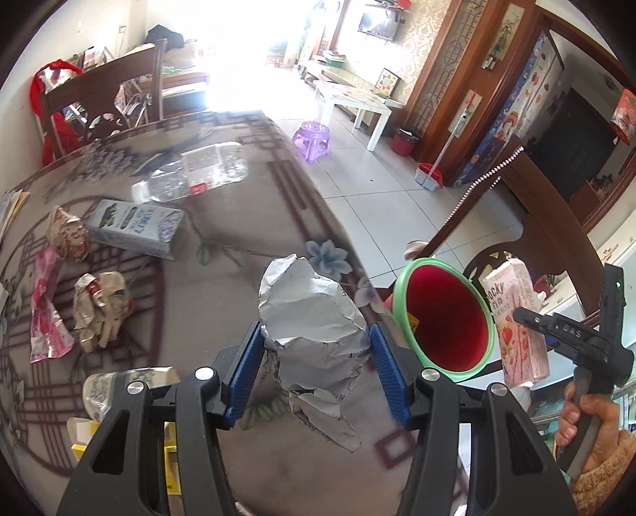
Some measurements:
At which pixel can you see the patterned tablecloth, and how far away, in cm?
column 238, row 237, 28.9 cm
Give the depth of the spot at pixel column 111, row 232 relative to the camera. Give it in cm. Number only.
21.3
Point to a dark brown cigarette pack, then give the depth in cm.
Not in this picture.
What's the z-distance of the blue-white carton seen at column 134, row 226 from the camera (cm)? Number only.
22.2
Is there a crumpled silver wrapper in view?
Yep.
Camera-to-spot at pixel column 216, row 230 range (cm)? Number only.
28.8
